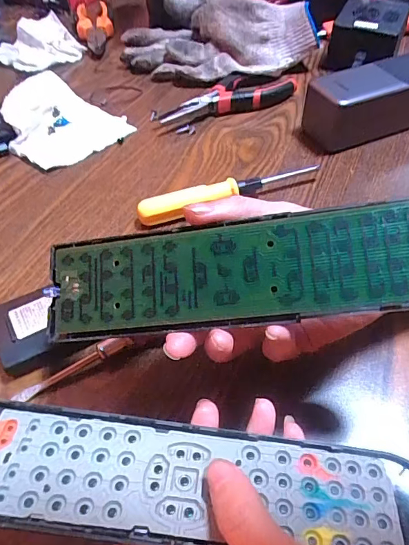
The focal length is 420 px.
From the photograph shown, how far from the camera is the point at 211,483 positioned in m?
0.153

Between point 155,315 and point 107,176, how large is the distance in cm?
22.7

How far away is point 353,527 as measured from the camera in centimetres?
15.6

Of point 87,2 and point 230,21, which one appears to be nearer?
point 230,21

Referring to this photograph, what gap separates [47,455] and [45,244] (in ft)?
0.631

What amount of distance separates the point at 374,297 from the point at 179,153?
283 mm

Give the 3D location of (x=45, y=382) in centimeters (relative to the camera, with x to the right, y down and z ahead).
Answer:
(-9.3, 6.5, 24.5)

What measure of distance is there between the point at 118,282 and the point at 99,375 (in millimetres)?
83

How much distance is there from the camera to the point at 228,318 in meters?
0.182

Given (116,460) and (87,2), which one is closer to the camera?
(116,460)

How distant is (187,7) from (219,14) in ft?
0.167

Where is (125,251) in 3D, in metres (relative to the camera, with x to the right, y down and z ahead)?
(-0.038, -0.010, 0.201)

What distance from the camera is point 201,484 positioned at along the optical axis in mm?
165

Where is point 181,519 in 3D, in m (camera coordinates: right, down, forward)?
(-0.009, 0.094, 0.153)

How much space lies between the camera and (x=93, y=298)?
20.0cm

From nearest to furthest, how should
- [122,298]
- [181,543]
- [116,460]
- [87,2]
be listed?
[181,543] → [116,460] → [122,298] → [87,2]

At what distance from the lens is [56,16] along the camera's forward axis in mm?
571

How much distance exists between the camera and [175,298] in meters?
0.189

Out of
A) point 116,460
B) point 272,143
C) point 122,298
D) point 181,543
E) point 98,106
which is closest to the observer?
point 181,543

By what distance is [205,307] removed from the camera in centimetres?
18.5

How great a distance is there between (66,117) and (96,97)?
51 millimetres

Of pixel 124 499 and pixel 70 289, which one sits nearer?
pixel 124 499

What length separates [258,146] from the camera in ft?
1.358
